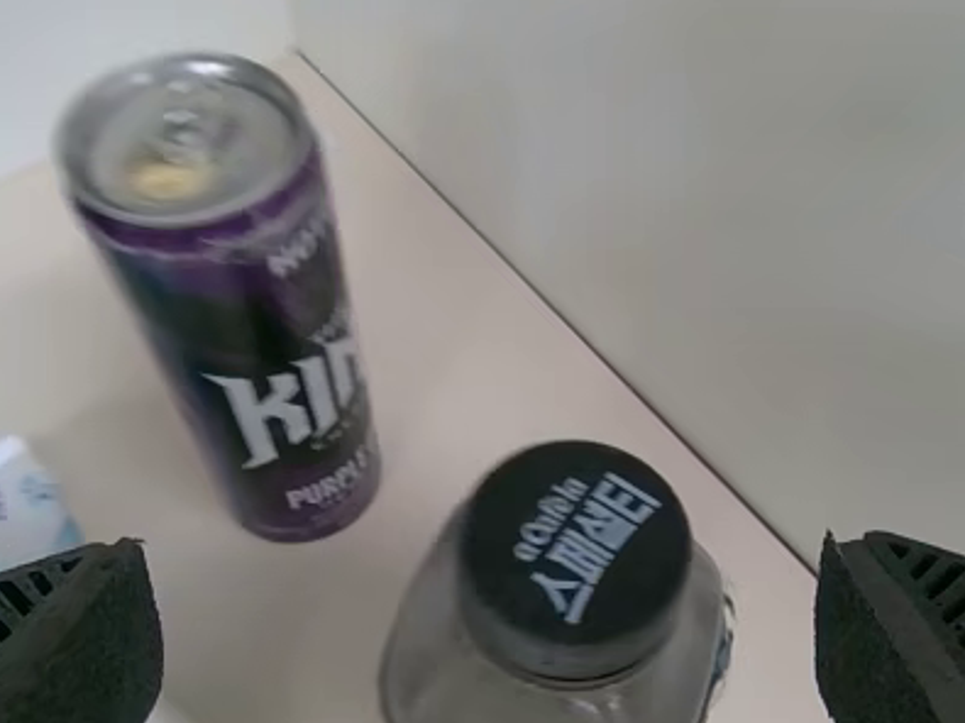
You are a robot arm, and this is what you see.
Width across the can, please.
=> 52 mm.
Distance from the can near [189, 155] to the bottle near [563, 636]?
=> 141 mm.
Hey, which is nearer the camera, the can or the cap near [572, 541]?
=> The cap.
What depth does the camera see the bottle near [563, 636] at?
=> 147 mm.
